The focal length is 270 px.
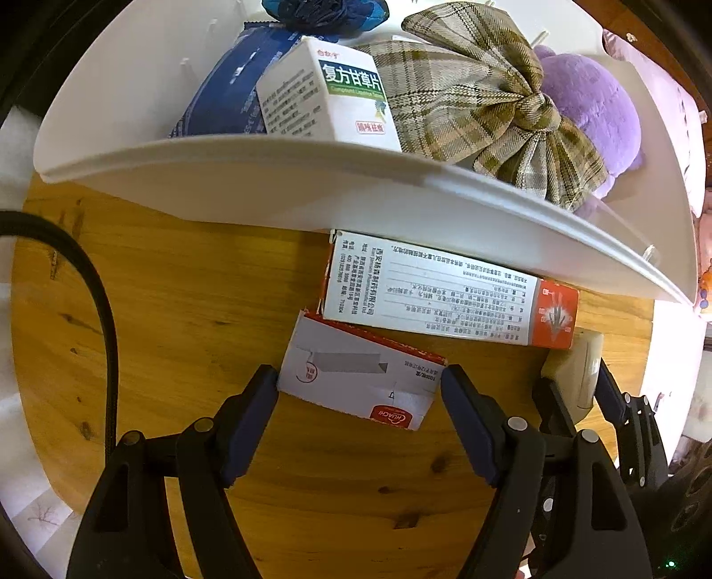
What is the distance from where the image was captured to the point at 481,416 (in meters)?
0.08

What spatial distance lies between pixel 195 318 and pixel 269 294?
4.2cm

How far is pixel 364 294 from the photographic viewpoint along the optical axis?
10.9cm

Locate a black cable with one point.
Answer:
(89, 285)

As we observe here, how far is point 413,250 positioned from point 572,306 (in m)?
0.10

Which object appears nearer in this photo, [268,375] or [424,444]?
[268,375]

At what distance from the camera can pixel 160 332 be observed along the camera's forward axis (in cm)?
11.9

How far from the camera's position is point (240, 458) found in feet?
0.23

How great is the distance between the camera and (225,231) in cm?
12.4

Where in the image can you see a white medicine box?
(329, 98)

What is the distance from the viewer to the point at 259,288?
0.415 ft

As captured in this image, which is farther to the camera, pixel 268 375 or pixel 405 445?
pixel 405 445

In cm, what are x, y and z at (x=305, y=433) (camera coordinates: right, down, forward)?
(-2.6, 7.0, 13.0)

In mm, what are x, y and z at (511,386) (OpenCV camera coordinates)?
(98, 54, 144)

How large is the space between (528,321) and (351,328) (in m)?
0.09

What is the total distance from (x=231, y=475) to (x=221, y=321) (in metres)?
0.08

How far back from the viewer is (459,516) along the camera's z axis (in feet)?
0.47

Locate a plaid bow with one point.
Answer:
(481, 103)

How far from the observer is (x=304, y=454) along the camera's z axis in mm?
130

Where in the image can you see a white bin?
(249,178)
